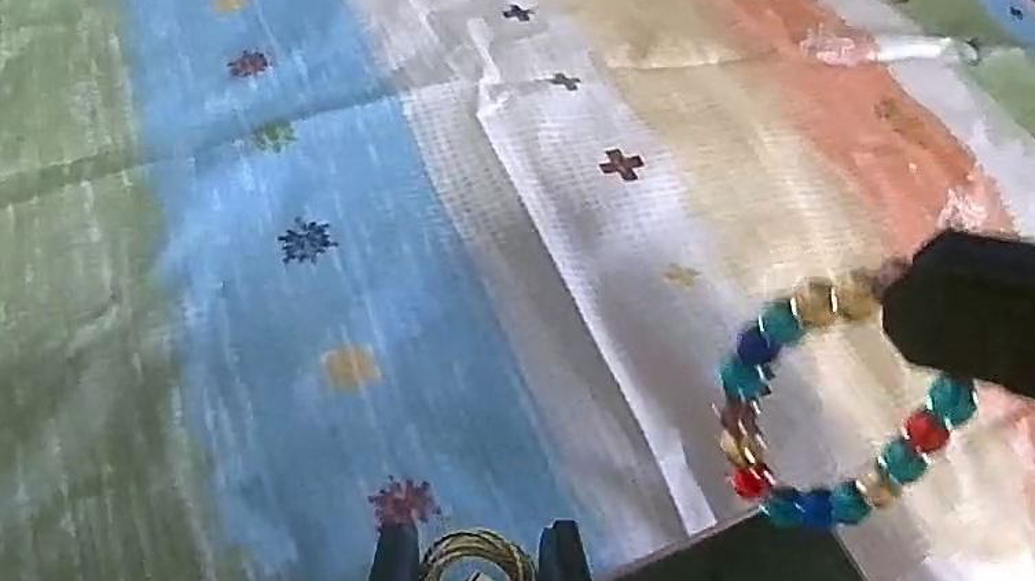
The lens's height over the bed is 10.3 inches.
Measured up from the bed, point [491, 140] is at 0.0 inches.
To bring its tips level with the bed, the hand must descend 5.3 inches.
